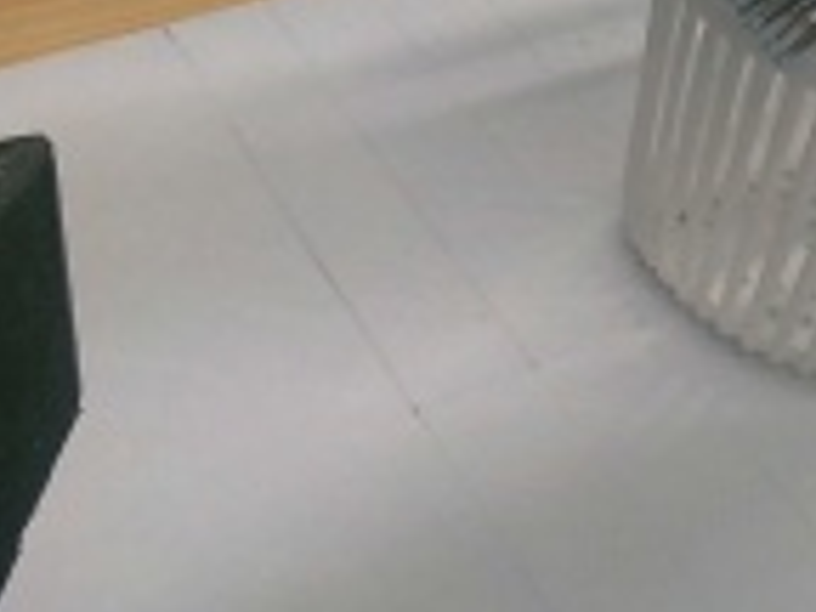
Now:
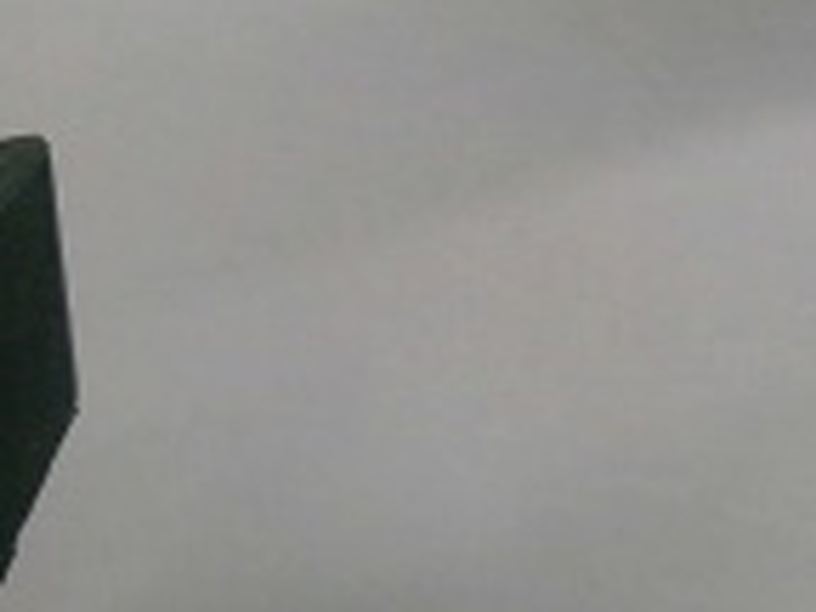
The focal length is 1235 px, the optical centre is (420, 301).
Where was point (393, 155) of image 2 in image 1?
out of view
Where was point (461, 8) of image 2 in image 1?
[392, 570]
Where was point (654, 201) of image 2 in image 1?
out of view
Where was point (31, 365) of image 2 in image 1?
on the gripper
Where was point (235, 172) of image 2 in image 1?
out of view
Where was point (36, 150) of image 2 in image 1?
on the gripper
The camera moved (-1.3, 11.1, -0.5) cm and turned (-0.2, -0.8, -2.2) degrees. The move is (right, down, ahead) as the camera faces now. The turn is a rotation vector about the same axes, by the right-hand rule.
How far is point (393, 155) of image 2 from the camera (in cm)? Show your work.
Match in image 1: out of view, so can't triangulate
Estimated depth ≈ 21.9 cm
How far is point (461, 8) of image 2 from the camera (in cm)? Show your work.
Match in image 1: (392, 570)
Lens distortion: small
Without the rotation = (392, 570) rotated by (0.2, 0.8, 2.2) degrees = (399, 564)
Disparity in y = 564 - 8 = 556 px
Pixels from centre = 564 - 301 = 263 px
Depth = (focal length · move down - pixels from centre · move ahead) / disparity = (1235 · 11.1 - 263 · (-0.5)) / 556 = (13708.5 - (-131.5)) / 556 = 13840 / 556 = 24.9 cm
